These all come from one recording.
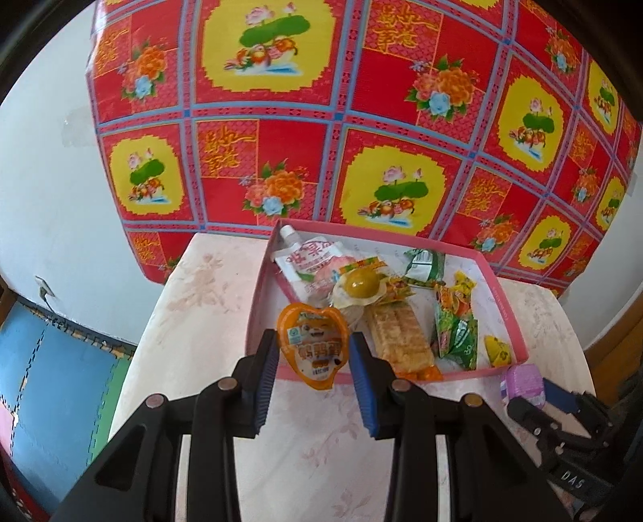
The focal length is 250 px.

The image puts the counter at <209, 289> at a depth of 0.230 meters.
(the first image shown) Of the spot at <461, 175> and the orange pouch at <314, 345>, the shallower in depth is the orange pouch at <314, 345>.
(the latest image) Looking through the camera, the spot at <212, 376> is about 0.171 meters away.
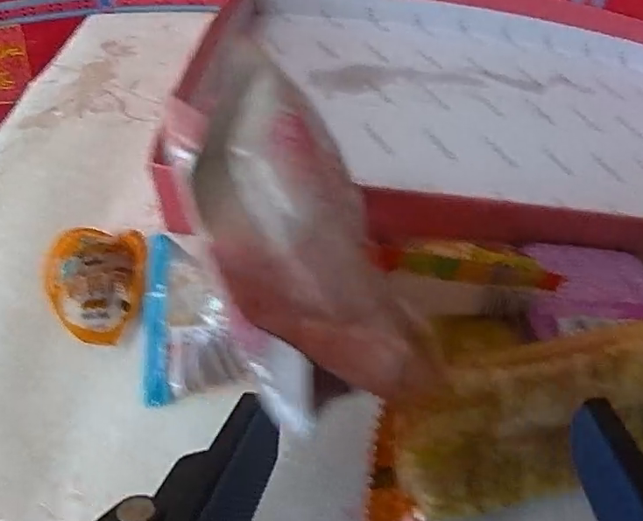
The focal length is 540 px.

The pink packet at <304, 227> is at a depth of 0.082 meters.
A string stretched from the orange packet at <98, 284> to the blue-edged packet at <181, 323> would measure 0.035 meters.
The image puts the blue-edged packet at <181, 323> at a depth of 0.143 meters.
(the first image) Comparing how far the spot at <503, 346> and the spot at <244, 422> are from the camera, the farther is the spot at <503, 346>.
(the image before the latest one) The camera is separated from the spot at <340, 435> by 0.153 meters.
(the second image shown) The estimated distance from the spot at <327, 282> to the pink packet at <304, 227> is 0.009 meters.
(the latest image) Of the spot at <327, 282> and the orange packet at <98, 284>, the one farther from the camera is the orange packet at <98, 284>.
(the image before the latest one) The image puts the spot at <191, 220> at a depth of 0.281 meters.
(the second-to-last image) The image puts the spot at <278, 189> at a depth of 0.250 meters.
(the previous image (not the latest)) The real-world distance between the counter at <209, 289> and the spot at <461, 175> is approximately 0.294 meters.
